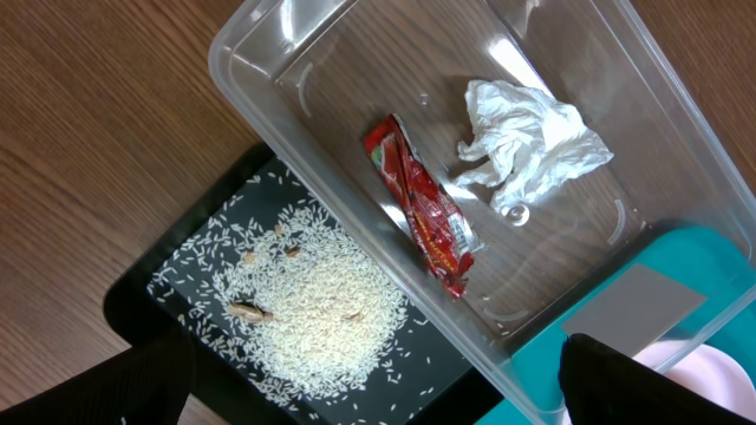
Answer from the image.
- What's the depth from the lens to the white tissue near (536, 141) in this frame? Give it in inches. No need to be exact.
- 10 in
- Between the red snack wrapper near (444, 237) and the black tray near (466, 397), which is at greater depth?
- The black tray
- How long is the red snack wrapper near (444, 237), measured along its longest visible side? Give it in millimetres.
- 130 mm
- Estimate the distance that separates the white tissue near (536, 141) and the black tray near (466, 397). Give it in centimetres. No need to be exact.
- 22 cm
